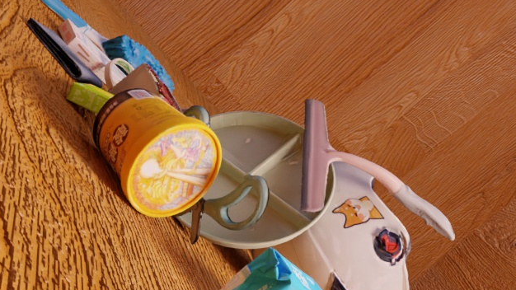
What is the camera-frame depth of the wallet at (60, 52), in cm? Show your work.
Opposite edges: (30, 18), (95, 86)
Physical size parallel to the image plane ≈ 13.9 cm
Size in pixels = sqrt((95 - 30)^2 + (86 - 18)^2) = 94 px
Focal length ≈ 760 px
Distance from the camera = focal length * physical size / size in pixels = 760 * 13.9 / 94 = 112.4 cm
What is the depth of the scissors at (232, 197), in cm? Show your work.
Opposite edges: (189, 107), (196, 242)
Physical size parallel to the image plane ≈ 15.9 cm
Size in pixels = sqrt((196 - 189)^2 + (242 - 107)^2) = 135 px
Distance from the camera = focal length * physical size / size in pixels = 760 * 15.9 / 135 = 89.5 cm
